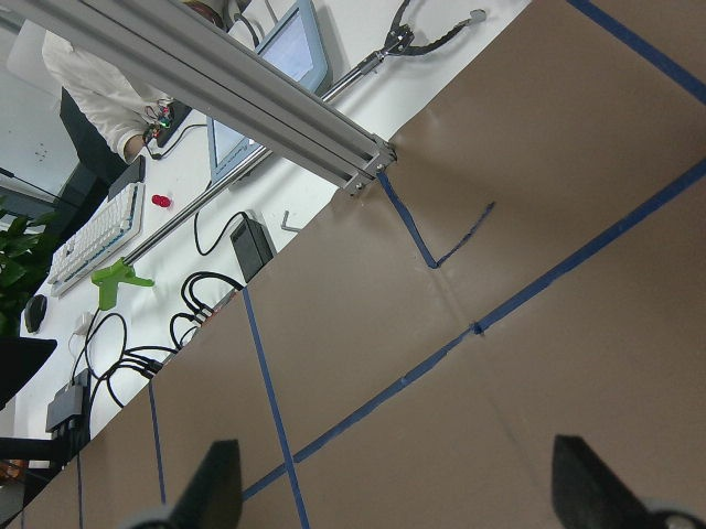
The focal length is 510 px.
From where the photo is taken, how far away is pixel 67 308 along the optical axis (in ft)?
4.21

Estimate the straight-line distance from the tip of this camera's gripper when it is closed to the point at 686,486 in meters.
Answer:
0.26

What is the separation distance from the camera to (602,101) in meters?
0.41

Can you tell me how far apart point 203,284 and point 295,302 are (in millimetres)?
302

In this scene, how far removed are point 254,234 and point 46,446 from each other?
66.5 centimetres

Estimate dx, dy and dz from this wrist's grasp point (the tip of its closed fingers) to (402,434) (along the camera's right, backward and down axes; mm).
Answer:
(30, -296, 94)

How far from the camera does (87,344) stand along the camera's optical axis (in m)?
1.14

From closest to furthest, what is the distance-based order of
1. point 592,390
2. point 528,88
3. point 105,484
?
point 592,390 → point 528,88 → point 105,484

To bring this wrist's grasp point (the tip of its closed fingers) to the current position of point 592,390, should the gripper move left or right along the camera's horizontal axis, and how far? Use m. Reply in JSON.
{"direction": "right", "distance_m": 0.156}

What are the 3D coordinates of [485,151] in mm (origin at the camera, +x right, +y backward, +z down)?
(121, -474, -105)

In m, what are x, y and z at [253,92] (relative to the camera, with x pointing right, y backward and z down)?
(-0.085, -0.428, -0.144)

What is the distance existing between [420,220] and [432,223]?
1.5 centimetres

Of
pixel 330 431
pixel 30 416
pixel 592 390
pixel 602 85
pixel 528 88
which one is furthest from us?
pixel 30 416

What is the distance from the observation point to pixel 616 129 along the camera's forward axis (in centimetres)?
39.9

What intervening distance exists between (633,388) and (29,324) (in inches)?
59.94

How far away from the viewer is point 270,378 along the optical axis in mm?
592

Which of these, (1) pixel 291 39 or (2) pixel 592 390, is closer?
(2) pixel 592 390

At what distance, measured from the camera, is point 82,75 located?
4.668 feet

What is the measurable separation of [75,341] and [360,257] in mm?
941

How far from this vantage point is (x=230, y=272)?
0.84 metres

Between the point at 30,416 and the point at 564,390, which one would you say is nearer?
the point at 564,390

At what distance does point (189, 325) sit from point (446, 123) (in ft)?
1.66

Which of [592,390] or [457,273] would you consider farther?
[457,273]

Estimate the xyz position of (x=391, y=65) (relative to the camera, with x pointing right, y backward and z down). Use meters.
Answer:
(0.049, -0.707, -0.274)

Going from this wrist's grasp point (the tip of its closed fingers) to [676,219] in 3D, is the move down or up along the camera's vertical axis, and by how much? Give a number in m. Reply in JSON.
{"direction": "up", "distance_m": 0.089}

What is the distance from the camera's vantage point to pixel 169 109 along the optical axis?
114.2 cm

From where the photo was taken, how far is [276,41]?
87.2cm
